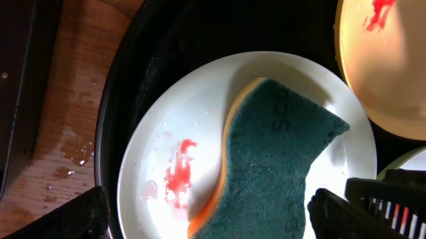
[INFO] the green sponge at 283,166 camera distance: 153 mm
[INFO] depth of point 220,32: 162 mm
[INFO] depth reading for point 18,76: 143 mm
[INFO] depth to point 224,39: 163 mm
